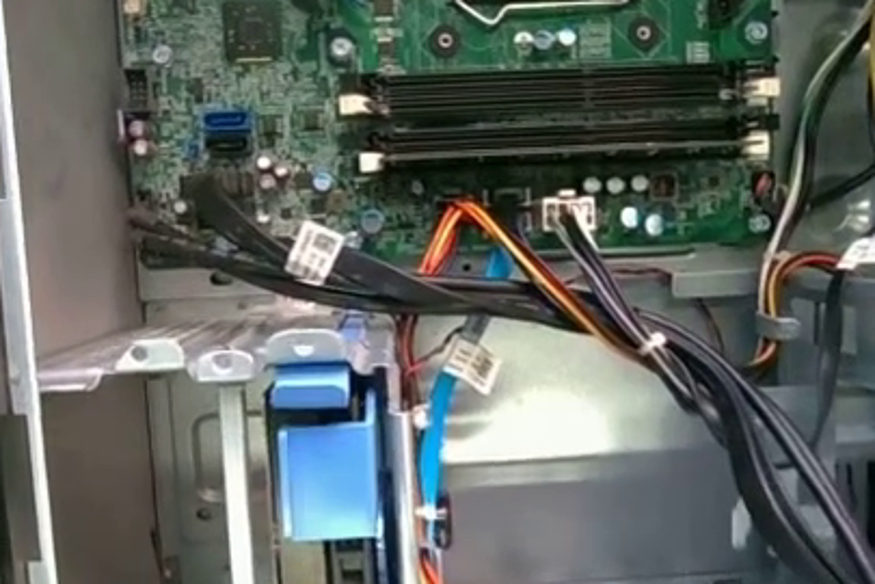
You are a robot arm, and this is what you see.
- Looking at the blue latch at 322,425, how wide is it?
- About 0.9 inches.
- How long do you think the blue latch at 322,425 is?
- About 1.6 inches.
